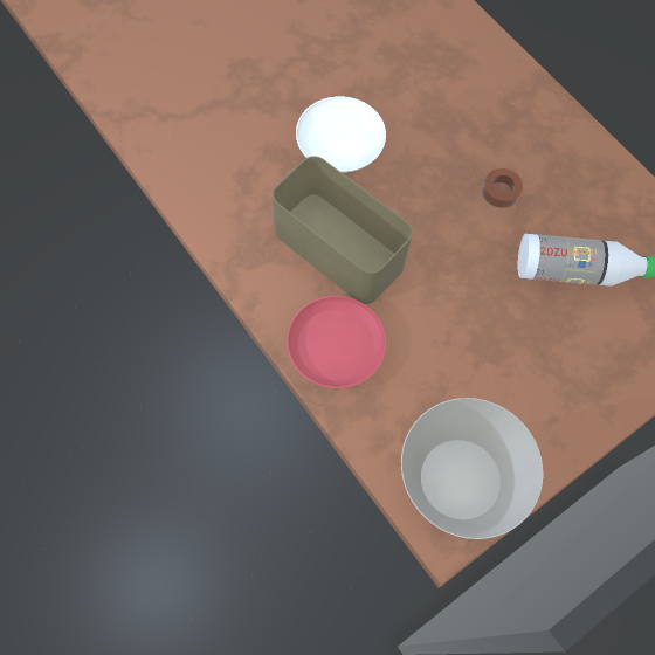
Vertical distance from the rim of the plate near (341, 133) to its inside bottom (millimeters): 15
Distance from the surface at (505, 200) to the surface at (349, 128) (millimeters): 262
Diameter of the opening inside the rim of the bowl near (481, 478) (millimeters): 166
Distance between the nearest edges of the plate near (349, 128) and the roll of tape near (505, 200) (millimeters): 157
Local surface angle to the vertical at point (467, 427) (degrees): 24
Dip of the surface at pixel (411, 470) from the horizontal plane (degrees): 66
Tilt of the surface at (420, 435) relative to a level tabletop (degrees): 67
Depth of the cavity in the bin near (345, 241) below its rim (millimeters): 95
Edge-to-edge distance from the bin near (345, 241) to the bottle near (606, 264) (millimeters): 161
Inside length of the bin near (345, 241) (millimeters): 180
